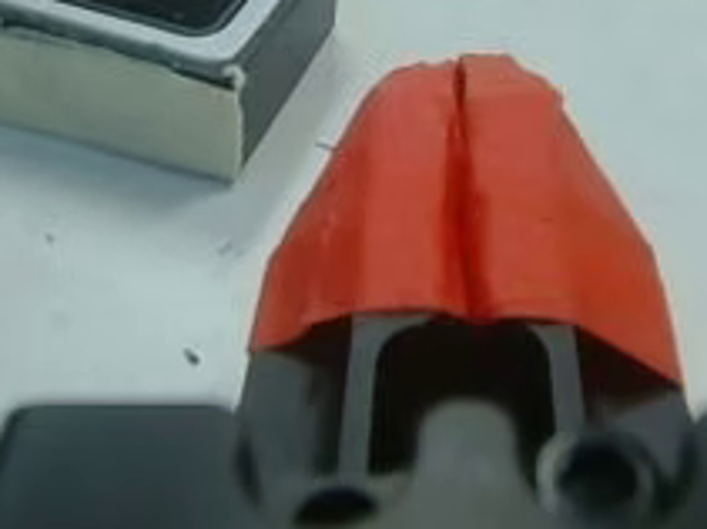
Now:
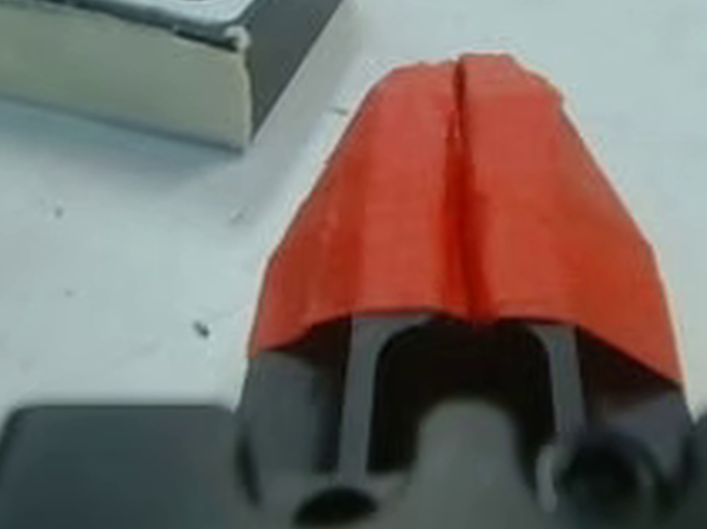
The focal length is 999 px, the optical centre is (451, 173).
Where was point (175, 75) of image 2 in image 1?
[170, 106]
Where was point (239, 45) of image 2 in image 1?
[236, 83]
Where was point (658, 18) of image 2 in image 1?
[628, 67]
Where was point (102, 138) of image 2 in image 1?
[92, 167]
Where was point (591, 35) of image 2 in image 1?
[564, 81]
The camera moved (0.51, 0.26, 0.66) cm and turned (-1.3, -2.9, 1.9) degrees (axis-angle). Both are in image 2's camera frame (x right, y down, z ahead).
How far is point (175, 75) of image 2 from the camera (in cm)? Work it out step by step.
Match in image 1: (170, 106)
Lens distortion: small
With the camera's turn undone = (170, 106) rotated by (1.3, 2.9, -1.9) degrees = (221, 93)
Parallax in x = 221 - 175 = 46 px
Pixels from centre = 221 - 451 = -230 px
Depth = (focal length × move right - pixels from centre × move ahead) / parallax = (999 × 0.51 - (-230) × 0.66) / 46 = (509.49 - (-151.8)) / 46 = 661.29 / 46 = 14.4 cm
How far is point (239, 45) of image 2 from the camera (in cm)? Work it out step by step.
Match in image 1: (236, 83)
Lens distortion: small
With the camera's turn undone = (236, 83) rotated by (1.3, 2.9, -1.9) degrees = (285, 67)
Parallax in x = 285 - 239 = 46 px
Pixels from centre = 285 - 451 = -166 px
Depth = (focal length × move right - pixels from centre × move ahead) / parallax = (999 × 0.51 - (-166) × 0.66) / 46 = (509.49 - (-109.56)) / 46 = 619.05 / 46 = 13.5 cm
